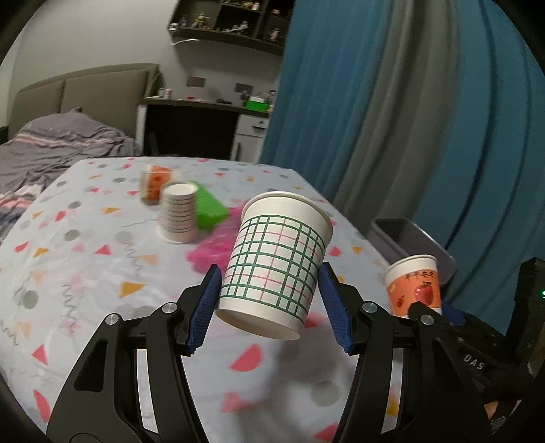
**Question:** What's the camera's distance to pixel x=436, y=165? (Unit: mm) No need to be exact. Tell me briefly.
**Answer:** 444 millimetres or so.

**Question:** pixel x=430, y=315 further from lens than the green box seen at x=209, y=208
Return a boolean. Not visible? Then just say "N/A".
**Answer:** False.

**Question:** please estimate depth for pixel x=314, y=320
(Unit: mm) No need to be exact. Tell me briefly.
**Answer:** Close to 231 millimetres.

